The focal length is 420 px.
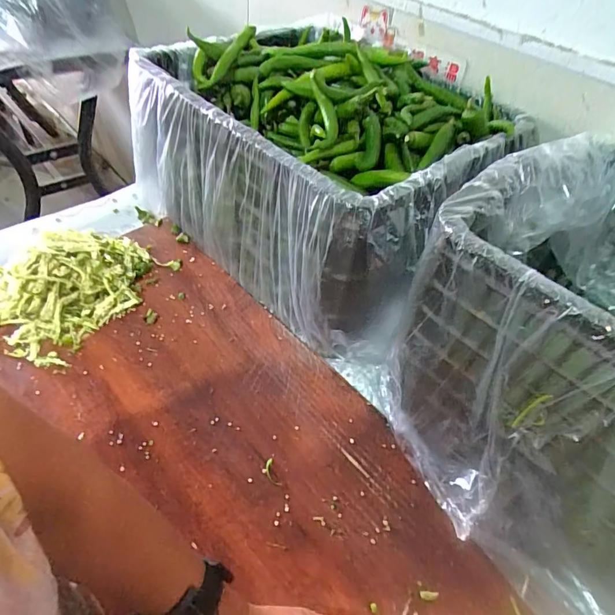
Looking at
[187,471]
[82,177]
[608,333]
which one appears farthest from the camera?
[82,177]

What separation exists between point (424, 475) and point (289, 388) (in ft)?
0.63

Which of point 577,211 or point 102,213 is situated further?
point 102,213

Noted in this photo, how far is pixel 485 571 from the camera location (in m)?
0.43

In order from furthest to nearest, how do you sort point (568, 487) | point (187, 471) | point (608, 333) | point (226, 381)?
point (226, 381)
point (187, 471)
point (568, 487)
point (608, 333)

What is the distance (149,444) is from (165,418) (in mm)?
34

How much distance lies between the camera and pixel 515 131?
537mm

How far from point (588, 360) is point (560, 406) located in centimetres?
5.3

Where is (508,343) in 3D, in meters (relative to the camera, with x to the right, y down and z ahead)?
(0.173, 0.031, 0.362)

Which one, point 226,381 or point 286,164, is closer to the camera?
point 286,164

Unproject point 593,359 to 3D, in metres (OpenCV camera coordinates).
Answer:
(0.217, 0.039, 0.318)

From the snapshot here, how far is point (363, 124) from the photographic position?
1.821 feet

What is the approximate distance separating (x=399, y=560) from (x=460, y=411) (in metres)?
0.17

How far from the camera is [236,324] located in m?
0.61

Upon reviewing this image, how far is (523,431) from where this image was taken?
0.39 m

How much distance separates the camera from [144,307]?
1.998ft

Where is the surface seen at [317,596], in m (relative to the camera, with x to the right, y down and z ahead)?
(0.009, 0.280, 0.407)

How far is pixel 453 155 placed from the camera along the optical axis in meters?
0.46

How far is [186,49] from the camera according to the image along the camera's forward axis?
0.58m

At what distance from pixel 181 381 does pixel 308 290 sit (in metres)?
0.20

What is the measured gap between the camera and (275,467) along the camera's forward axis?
1.583 feet

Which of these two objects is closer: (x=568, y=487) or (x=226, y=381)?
(x=568, y=487)

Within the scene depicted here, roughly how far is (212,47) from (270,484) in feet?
1.93
